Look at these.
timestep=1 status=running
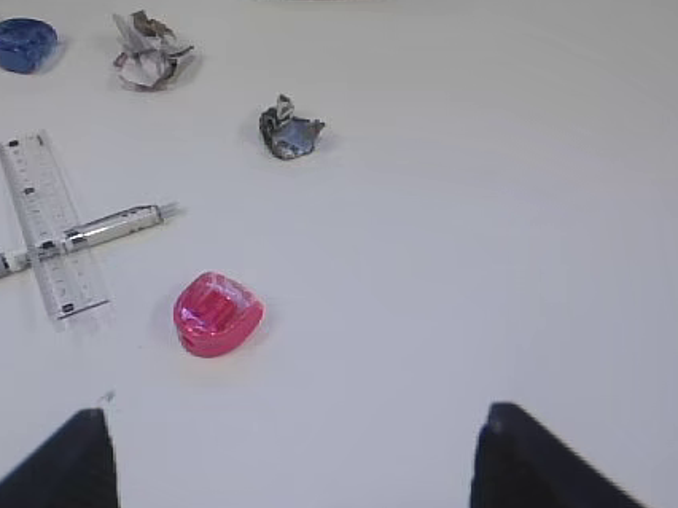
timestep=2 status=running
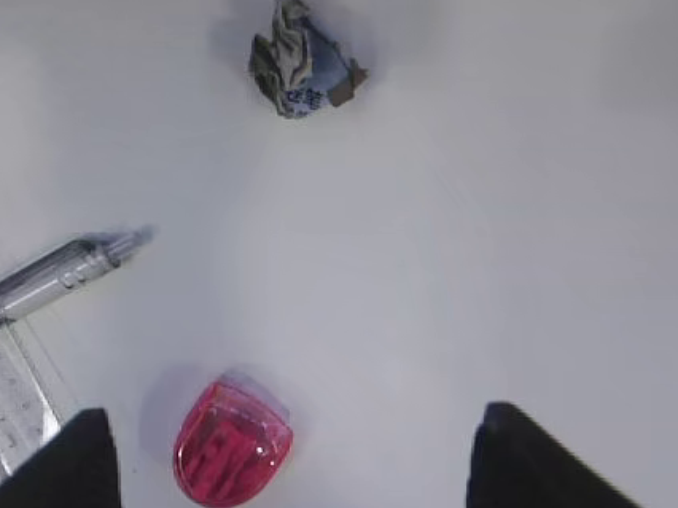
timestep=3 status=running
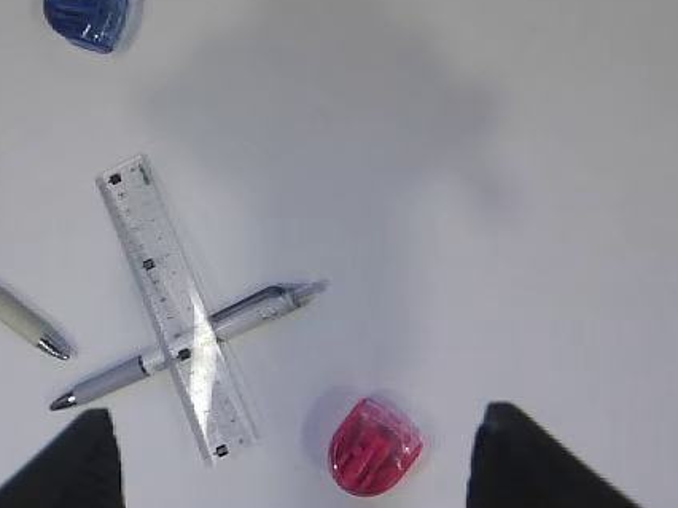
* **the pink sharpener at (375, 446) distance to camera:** 36 cm
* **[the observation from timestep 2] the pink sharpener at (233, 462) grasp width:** 4 cm
